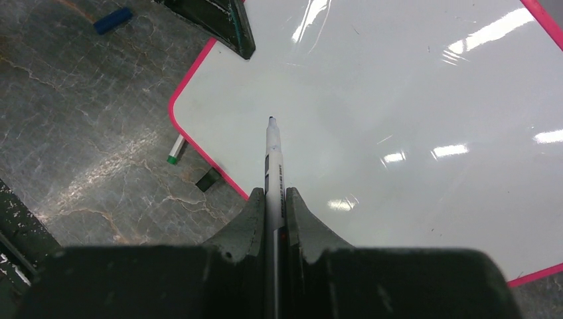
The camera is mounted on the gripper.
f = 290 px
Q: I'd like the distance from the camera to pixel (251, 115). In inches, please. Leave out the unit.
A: 10.7
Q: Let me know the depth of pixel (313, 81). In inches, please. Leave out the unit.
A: 9.5
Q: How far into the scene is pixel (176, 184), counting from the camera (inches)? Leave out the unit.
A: 12.6
